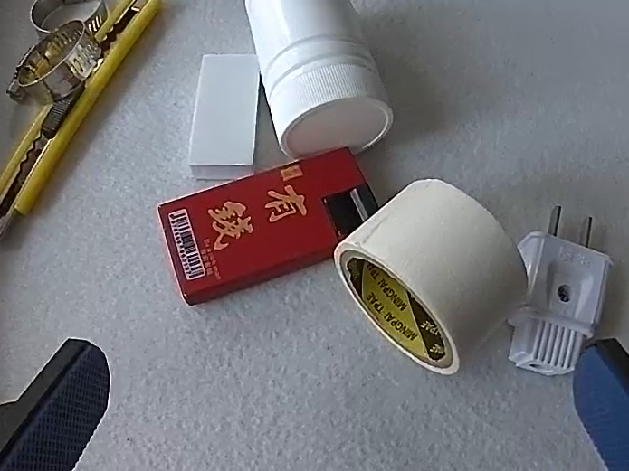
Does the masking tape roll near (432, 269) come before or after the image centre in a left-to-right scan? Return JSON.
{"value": "after"}
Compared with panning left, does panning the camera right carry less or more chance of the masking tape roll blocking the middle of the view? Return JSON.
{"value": "more"}
